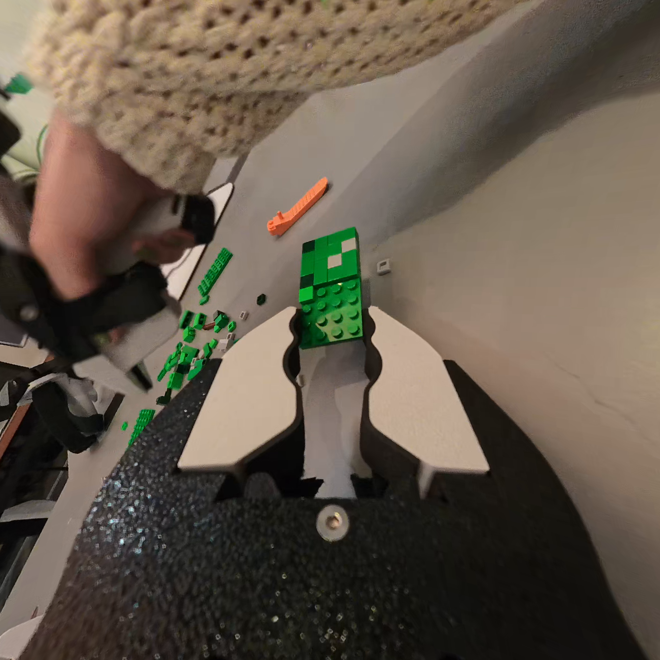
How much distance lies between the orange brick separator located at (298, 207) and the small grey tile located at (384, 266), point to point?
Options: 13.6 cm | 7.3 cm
13.6 cm
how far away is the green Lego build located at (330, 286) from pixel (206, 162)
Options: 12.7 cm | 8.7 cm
8.7 cm
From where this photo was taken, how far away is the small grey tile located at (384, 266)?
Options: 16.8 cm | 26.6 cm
16.8 cm
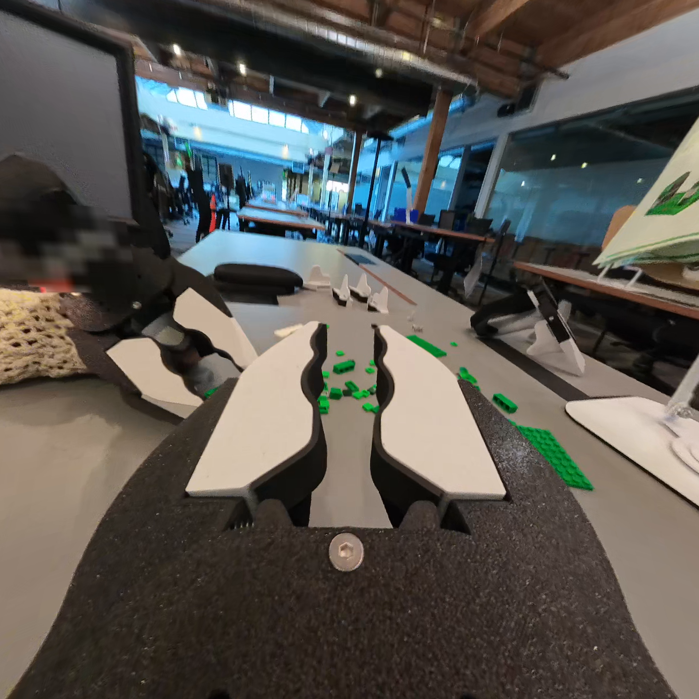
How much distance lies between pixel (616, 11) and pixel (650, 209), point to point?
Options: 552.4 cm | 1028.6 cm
552.4 cm
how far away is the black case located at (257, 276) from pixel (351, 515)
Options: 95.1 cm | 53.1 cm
53.1 cm
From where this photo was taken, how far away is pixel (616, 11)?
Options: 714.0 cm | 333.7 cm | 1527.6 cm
333.7 cm
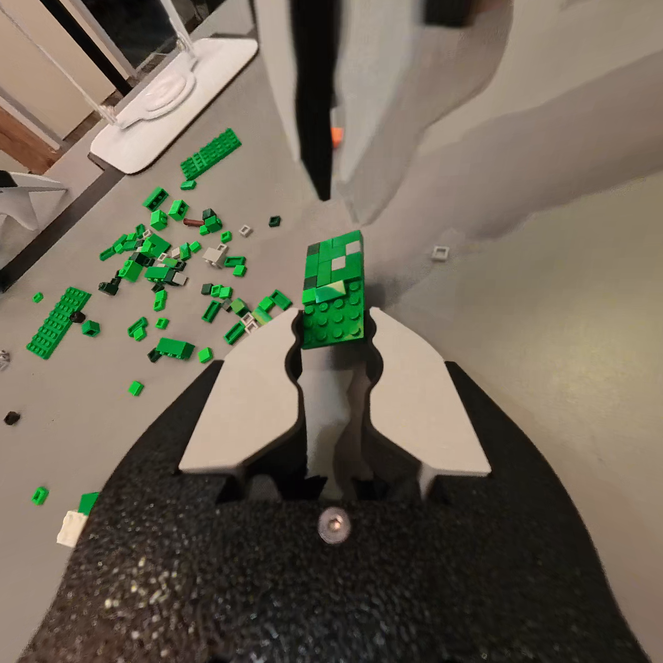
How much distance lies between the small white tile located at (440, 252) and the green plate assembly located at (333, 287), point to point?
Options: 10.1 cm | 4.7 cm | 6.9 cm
6.9 cm
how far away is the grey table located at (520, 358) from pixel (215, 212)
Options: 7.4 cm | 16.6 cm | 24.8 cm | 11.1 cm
24.8 cm
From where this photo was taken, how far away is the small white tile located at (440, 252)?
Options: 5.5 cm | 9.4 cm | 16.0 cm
16.0 cm
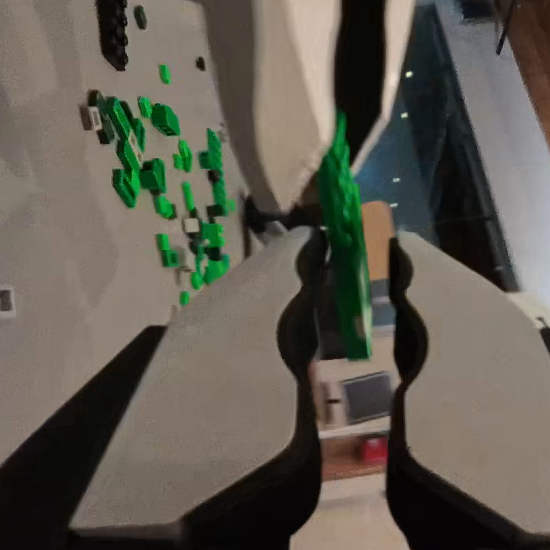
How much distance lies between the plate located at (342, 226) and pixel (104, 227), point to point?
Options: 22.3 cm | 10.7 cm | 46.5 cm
10.7 cm
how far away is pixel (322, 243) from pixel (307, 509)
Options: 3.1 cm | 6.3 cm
6.3 cm
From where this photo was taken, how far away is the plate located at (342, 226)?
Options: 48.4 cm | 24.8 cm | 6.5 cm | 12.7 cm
12.7 cm
